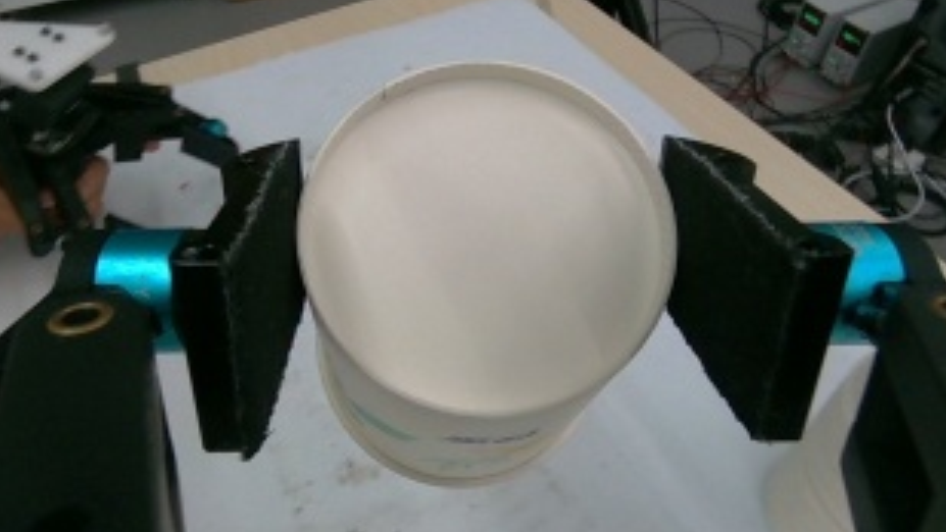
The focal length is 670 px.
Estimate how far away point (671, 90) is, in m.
0.574
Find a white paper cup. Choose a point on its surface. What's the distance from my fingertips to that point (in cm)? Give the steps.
Where the fingertips would meet: at (480, 264), depth: about 11.2 cm
White paper cup: at (488, 233), depth: about 9.5 cm
Ahead = object depth - fingertip depth = 9.5 - 11.2 = -1.7 cm
Right of the fingertips: about 0.0 cm
Down from the fingertips: about -0.5 cm
Distance = sqrt(ahead^2 + right^2 + down^2) = sqrt((-1.7)^2 + 0.0^2 + (-0.5)^2) = 1.8 cm
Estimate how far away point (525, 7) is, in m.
0.646
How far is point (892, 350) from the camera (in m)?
0.068
